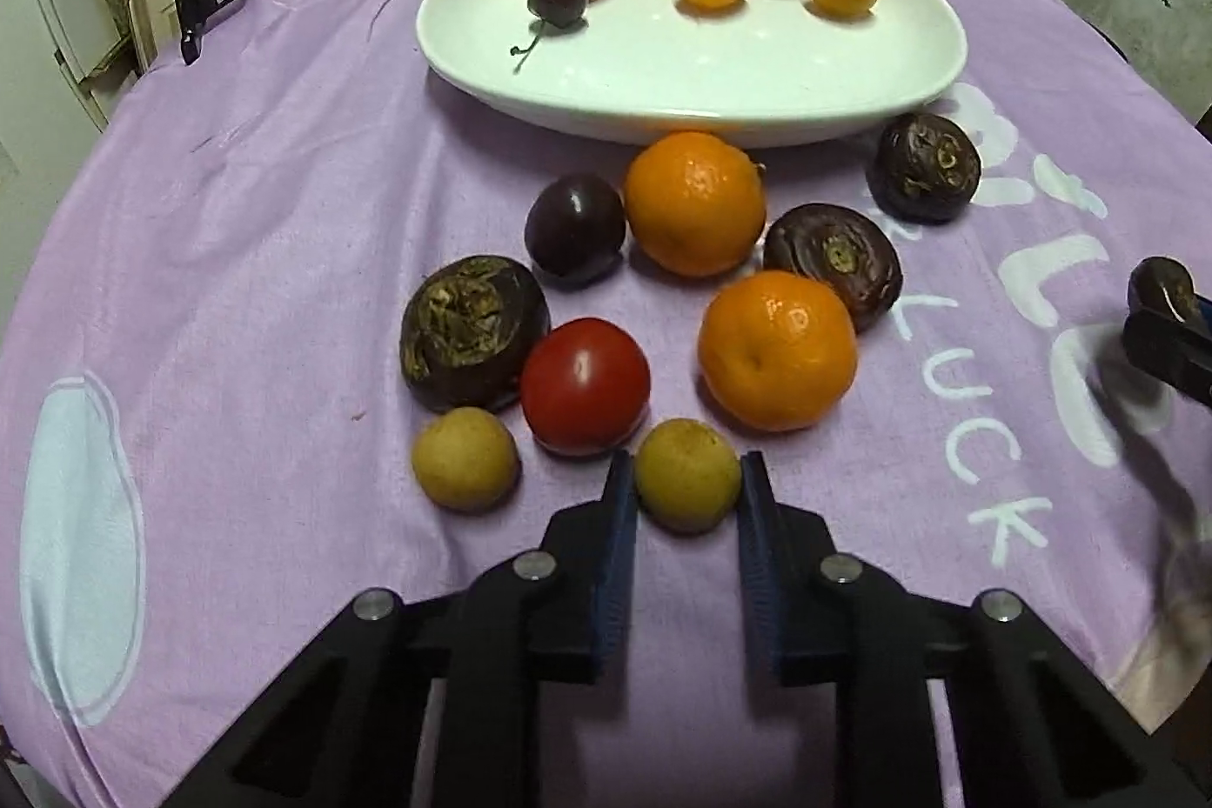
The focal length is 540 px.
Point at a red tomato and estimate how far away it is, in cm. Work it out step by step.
Location: (585, 380)
Edge pixels: (572, 321), (598, 452)
Apparent size = √((598 − 572)² + (452 − 321)²) = 134 px
Real size ≈ 3.0 cm
Depth = focal length × real size / apparent size = 540 × 3.0 / 134 = 12.1 cm
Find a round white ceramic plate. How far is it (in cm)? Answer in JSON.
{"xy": [764, 74], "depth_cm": 20.6}
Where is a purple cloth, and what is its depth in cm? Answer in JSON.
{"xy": [261, 258], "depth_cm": 15.4}
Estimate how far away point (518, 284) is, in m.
0.131
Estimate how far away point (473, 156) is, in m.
0.182
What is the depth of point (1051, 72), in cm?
24.1
